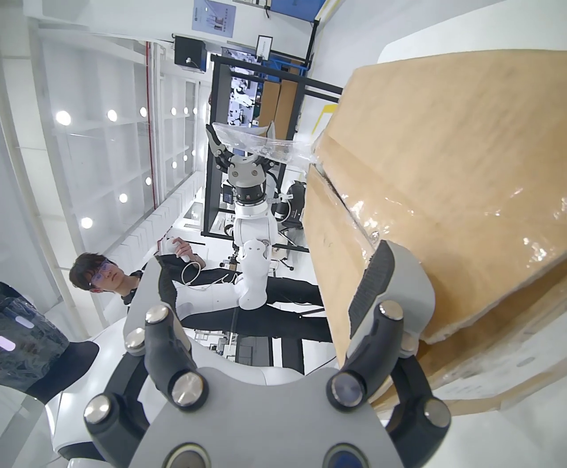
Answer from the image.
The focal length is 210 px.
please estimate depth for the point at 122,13 2.718 m.
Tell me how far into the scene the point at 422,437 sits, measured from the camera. 0.055 m.
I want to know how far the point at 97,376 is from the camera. 0.379 m.
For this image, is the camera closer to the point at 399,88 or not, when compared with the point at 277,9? Yes.
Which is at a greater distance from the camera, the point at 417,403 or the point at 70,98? The point at 70,98.
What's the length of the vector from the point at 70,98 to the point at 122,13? 1.442 m.
